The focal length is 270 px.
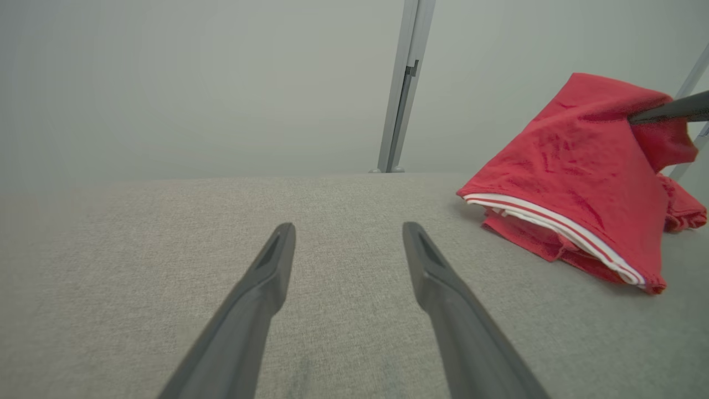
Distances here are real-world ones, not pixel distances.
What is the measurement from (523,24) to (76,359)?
0.850m

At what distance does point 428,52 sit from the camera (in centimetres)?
59.0

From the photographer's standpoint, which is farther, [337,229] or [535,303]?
[337,229]

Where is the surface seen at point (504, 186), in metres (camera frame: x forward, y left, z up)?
(0.281, -0.155, 0.008)

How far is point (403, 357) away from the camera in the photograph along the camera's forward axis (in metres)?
0.163

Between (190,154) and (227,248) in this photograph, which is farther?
(190,154)

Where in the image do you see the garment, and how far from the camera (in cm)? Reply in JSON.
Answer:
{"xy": [576, 183], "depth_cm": 25.8}

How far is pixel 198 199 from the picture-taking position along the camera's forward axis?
0.296 meters

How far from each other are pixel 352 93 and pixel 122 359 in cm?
56.1

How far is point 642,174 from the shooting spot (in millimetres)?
247

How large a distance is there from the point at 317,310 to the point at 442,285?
5.16 inches

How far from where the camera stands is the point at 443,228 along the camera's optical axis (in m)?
0.278

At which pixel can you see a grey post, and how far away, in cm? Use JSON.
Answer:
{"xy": [401, 82], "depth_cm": 61.2}

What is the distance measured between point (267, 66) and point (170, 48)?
0.551 feet

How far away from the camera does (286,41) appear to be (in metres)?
0.512

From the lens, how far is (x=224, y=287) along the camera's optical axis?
19.3cm

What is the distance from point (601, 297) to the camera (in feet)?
0.715

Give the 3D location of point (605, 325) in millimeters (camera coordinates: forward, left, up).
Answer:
(195, -187, -97)

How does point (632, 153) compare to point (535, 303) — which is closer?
point (535, 303)
